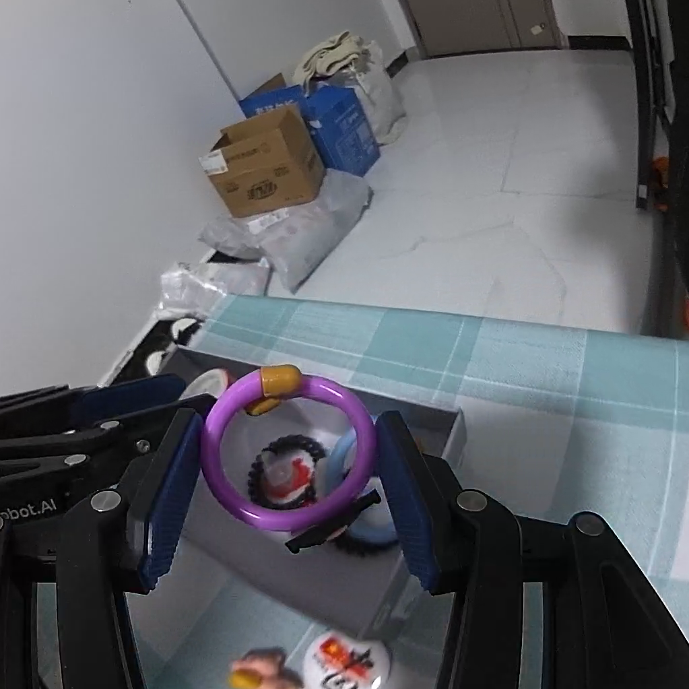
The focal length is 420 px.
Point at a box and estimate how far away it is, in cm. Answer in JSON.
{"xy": [263, 164], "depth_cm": 101.7}
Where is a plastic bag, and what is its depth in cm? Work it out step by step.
Location: (192, 291)
Edge pixels: (161, 292), (265, 287)
Apparent size = √((265 − 161)² + (292 − 287)²) = 104 px
Physical size ≈ 28.2 cm
Depth = focal length × physical size / apparent size = 420 × 28.2 / 104 = 113.9 cm
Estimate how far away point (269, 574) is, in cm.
19.0
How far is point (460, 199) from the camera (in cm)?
102.2
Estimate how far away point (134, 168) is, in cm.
98.7
